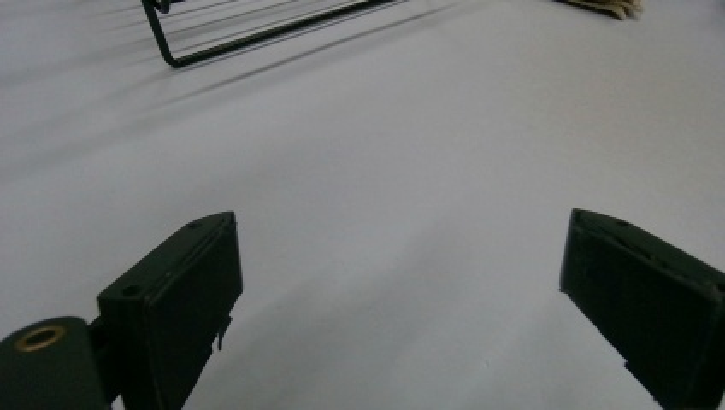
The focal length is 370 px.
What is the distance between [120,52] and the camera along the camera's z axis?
0.200 meters

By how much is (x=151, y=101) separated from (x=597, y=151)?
229mm

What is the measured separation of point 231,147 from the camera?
0.168 metres

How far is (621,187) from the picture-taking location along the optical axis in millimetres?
180

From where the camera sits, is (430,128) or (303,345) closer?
(303,345)

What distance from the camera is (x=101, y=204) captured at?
0.469 ft

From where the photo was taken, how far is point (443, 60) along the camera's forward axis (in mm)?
229

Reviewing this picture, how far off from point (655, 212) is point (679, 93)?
12.1cm

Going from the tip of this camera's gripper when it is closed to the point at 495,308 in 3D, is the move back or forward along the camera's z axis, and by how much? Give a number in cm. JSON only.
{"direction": "forward", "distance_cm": 2.2}

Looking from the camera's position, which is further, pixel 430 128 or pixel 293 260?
pixel 430 128

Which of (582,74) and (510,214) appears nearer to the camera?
(510,214)

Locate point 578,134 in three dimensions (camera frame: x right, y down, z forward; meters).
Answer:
(0.118, -0.039, 0.201)

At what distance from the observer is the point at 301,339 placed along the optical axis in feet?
0.398

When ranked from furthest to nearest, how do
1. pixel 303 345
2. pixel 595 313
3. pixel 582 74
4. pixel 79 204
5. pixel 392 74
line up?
pixel 582 74
pixel 392 74
pixel 79 204
pixel 303 345
pixel 595 313

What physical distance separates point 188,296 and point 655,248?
9.0 cm

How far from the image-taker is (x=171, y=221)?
14.2cm

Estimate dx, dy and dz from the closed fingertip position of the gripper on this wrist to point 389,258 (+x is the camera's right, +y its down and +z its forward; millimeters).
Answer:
(0, 13, 29)

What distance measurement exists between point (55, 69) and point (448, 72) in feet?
0.690

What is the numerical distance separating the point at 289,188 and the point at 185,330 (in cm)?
9.5

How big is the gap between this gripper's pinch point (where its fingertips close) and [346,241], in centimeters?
3.6

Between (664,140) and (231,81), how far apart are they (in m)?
0.240

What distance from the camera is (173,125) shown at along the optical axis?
6.77 inches

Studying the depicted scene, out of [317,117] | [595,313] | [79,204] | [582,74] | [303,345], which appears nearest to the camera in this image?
[595,313]

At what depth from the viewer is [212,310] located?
0.248 ft

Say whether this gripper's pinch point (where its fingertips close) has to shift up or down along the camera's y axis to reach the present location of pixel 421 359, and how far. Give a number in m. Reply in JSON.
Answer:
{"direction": "down", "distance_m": 0.043}

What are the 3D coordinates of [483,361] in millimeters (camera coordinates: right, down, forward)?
(40, 52, 123)

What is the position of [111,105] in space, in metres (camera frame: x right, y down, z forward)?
(-0.120, -0.048, 0.175)
